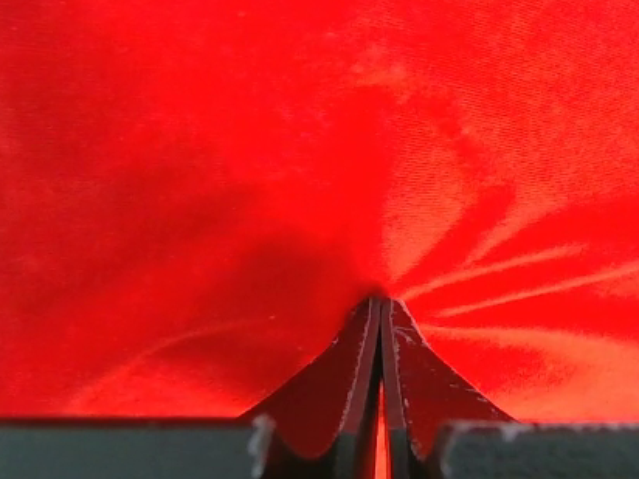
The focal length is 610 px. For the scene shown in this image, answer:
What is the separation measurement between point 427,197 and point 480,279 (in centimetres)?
3.0

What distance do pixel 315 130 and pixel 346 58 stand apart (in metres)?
0.02

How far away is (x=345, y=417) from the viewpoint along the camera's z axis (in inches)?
3.06

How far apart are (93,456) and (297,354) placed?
0.379 ft

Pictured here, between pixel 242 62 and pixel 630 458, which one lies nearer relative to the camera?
pixel 630 458

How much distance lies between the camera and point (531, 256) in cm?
15.2

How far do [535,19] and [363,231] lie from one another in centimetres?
5.9

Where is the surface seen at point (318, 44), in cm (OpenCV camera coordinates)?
(0.0, -3.7, 11.7)

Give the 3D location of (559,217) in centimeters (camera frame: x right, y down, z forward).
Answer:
(6.1, -0.6, 14.9)

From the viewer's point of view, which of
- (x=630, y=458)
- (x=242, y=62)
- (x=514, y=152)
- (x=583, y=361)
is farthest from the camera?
(x=583, y=361)

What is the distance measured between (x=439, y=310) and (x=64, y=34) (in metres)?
0.10

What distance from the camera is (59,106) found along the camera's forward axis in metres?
0.11

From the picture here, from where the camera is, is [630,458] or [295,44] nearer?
[630,458]

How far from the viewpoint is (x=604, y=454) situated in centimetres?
3.0

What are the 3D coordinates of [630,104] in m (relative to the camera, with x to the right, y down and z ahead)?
(0.076, -0.033, 0.140)

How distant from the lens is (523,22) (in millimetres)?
126

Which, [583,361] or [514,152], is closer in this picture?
[514,152]

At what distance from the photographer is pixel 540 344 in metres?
0.17

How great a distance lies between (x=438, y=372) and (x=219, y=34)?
0.07 m

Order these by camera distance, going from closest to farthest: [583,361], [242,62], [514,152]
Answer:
1. [242,62]
2. [514,152]
3. [583,361]

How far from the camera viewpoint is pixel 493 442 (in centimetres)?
3.1

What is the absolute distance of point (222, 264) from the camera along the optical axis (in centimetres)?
13.2

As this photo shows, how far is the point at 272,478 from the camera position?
3.6 centimetres
